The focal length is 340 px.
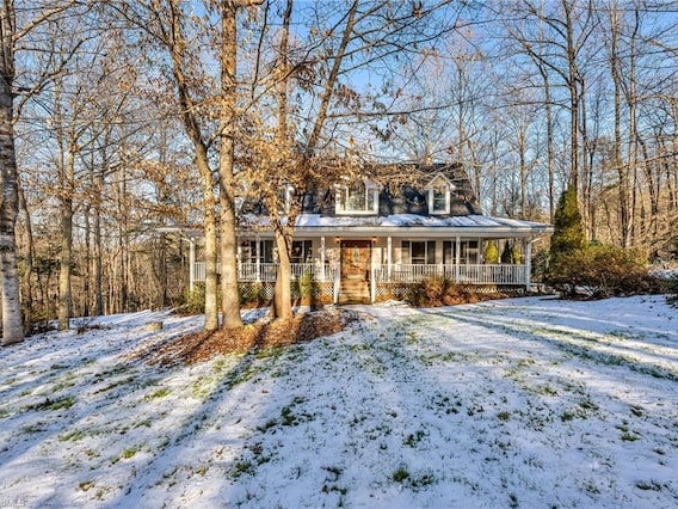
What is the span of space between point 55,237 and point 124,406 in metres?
20.1

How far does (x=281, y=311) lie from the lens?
8.72 m

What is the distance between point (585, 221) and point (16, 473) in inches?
1008

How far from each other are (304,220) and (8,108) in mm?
9082

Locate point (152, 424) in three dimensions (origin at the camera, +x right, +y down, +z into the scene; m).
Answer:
(-2.02, 1.85, 3.85)

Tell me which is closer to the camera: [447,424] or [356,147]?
[447,424]

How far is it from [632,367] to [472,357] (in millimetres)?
2007

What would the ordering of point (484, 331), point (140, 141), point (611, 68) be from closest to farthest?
point (484, 331)
point (140, 141)
point (611, 68)

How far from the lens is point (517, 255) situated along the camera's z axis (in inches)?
765

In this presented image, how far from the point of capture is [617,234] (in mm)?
24913

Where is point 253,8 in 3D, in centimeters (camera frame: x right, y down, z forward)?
(-100, -292, 415)

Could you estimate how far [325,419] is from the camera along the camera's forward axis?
361 cm

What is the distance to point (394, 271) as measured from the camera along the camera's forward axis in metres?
14.0

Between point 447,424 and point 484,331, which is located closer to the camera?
point 447,424

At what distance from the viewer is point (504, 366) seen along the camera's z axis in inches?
184

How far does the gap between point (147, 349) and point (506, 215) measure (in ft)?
92.1

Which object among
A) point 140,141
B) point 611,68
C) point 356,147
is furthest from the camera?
point 611,68

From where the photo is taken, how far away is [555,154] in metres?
22.0

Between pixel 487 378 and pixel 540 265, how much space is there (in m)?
17.0

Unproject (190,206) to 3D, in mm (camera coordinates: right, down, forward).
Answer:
(-3275, -1074, 7809)

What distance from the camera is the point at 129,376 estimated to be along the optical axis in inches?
217

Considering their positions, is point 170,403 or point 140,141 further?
point 140,141

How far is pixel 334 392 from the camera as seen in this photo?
4297 millimetres
